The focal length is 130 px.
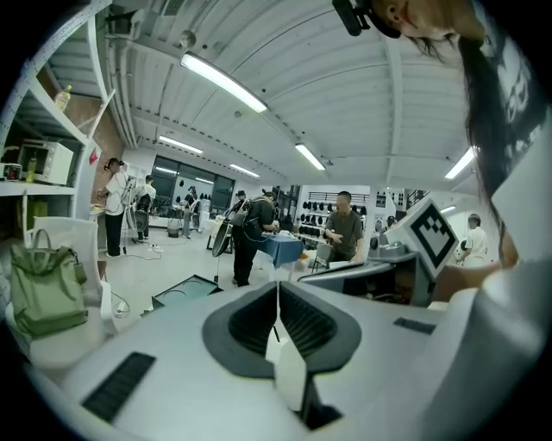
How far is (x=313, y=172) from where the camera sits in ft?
13.771

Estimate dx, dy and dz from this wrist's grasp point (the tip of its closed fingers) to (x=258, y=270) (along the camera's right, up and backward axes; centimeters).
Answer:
(-36.9, -94.2, -231.9)

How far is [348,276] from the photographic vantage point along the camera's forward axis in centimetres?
11.8

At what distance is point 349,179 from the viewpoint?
3790mm

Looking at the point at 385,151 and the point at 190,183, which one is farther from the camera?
the point at 190,183

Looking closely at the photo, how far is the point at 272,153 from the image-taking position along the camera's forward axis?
11.407 feet

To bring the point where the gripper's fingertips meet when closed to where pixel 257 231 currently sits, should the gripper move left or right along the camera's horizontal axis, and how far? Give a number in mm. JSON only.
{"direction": "left", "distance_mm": 252}

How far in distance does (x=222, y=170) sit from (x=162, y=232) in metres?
2.887

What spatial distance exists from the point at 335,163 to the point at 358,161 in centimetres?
60.2

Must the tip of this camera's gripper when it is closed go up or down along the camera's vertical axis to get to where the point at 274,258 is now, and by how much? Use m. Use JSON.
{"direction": "down", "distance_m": 0.446}

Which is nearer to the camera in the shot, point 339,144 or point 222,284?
point 222,284

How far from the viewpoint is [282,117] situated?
1.981 meters

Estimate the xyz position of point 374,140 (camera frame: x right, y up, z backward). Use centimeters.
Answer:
(187.7, 151.0, -191.8)

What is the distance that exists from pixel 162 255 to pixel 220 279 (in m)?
1.288

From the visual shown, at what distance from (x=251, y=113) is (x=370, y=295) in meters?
2.797

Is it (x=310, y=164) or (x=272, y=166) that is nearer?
(x=310, y=164)

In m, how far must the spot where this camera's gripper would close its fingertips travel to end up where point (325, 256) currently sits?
2.343

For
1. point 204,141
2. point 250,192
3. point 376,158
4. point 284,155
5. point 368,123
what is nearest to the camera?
point 368,123

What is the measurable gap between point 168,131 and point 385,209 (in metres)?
8.373

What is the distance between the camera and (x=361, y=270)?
0.385 feet

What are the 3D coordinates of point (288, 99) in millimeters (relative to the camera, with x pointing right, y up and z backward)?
(177, 1823, -1553)

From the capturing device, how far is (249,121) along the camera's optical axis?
2.211m

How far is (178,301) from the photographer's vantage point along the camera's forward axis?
1.136 feet

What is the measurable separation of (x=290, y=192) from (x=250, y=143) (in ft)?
8.009

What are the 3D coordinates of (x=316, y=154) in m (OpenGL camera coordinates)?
(1.005, 1.663, -3.057)

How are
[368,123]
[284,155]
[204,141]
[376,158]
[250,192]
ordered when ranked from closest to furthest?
[368,123] < [376,158] < [204,141] < [284,155] < [250,192]

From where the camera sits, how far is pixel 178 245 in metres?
2.596
